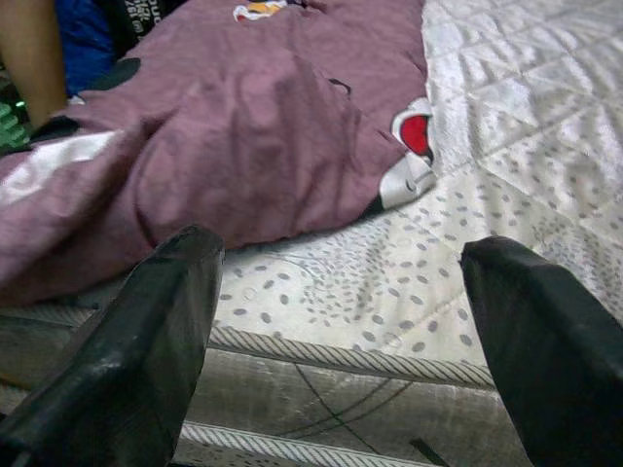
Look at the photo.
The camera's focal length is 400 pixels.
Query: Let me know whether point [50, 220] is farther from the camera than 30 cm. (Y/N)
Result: N
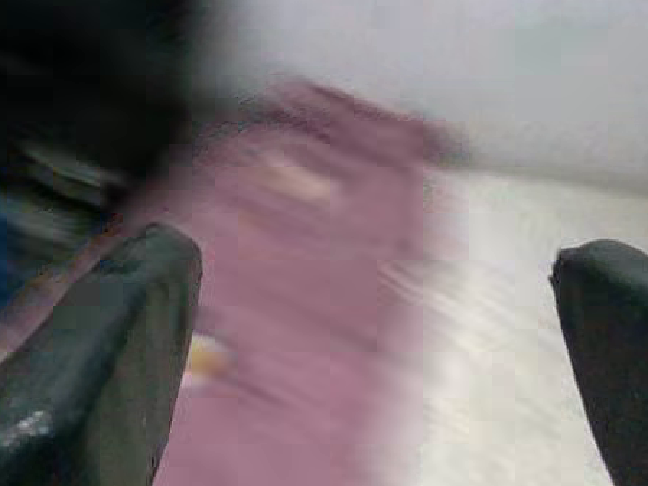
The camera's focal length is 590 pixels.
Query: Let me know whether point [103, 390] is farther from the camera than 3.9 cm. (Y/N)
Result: Y
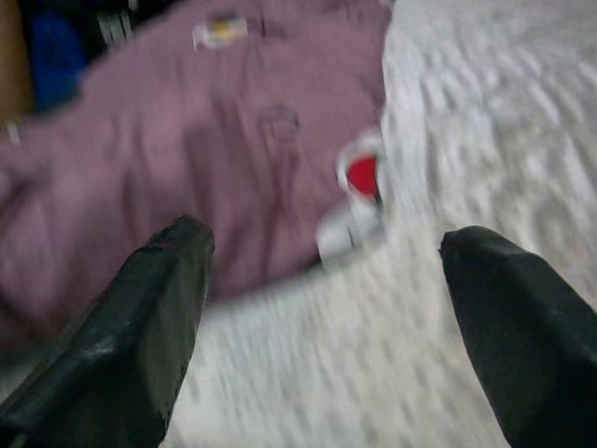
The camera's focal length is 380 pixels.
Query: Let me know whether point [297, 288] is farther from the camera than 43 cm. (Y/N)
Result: N
